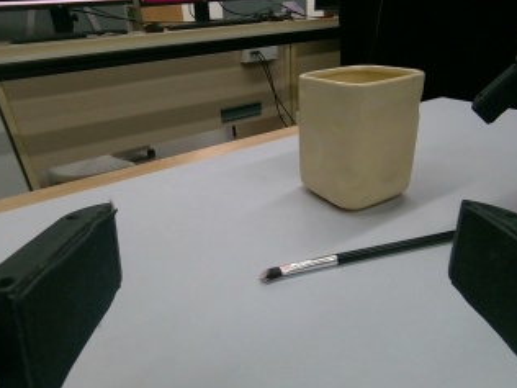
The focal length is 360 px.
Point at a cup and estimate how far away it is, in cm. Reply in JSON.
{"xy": [359, 136], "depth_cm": 27.2}
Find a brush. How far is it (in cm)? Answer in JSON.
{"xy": [360, 254], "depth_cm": 25.0}
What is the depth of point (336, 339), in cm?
19.2
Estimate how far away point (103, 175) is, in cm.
47.8
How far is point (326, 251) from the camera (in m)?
0.262
